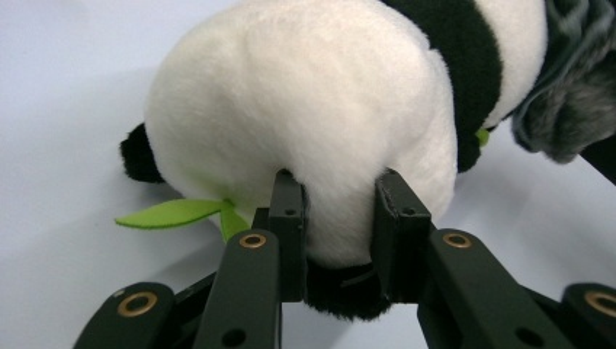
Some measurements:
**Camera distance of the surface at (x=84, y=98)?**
17.2 cm.

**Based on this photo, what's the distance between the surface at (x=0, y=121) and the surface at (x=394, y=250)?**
18.5 cm.

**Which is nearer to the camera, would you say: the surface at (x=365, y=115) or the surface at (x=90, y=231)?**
The surface at (x=365, y=115).

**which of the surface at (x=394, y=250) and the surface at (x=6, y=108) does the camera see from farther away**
The surface at (x=6, y=108).

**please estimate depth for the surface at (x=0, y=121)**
14.7 cm.

